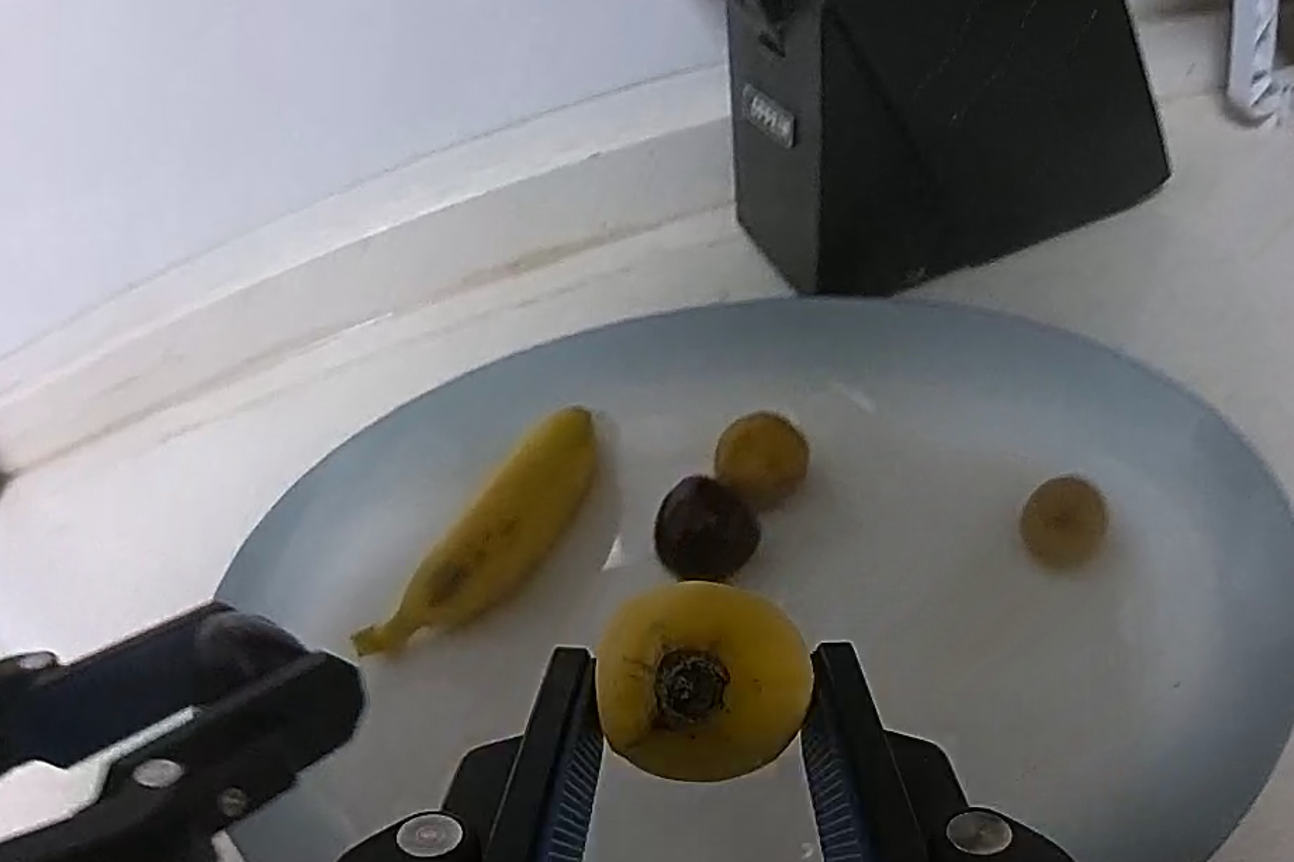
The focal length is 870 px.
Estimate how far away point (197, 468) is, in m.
0.342
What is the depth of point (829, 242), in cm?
28.8
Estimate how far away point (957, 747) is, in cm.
18.7
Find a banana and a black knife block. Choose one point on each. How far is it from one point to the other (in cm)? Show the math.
Banana: pixel (533, 492), depth: about 24.5 cm
Black knife block: pixel (940, 106), depth: about 26.3 cm
Offset across the image: about 17.8 cm
Depth offset = 26.3 - 24.5 = 1.8 cm
Total distance = sqrt(offset across the image^2 + depth offset^2) = sqrt(17.8^2 + 1.8^2) = 17.9 cm
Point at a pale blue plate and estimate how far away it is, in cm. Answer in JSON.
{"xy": [1120, 702], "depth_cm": 18.2}
